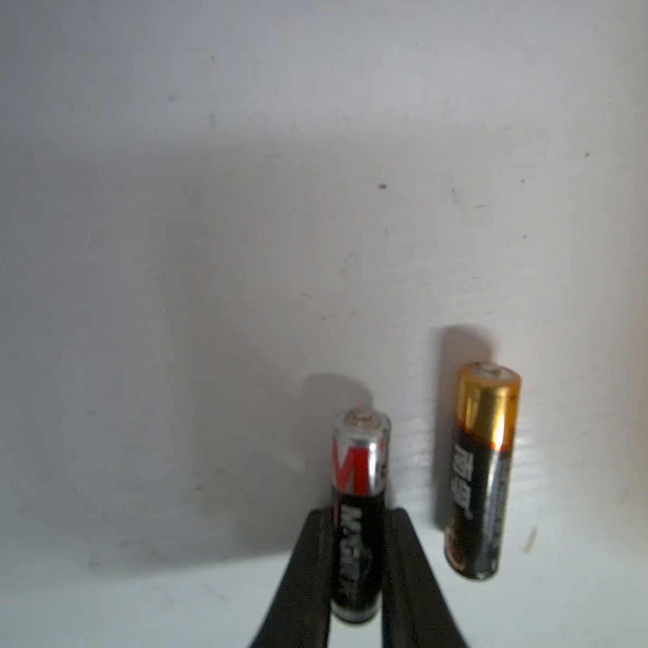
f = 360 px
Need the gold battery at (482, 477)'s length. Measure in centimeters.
5.1 cm.
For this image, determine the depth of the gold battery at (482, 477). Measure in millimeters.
83 mm.
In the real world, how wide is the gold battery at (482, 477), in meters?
0.013 m.
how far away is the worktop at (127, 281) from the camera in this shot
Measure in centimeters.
7.7 cm.
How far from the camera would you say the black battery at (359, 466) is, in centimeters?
7.8 cm.
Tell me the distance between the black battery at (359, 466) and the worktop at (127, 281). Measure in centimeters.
6.1 cm.
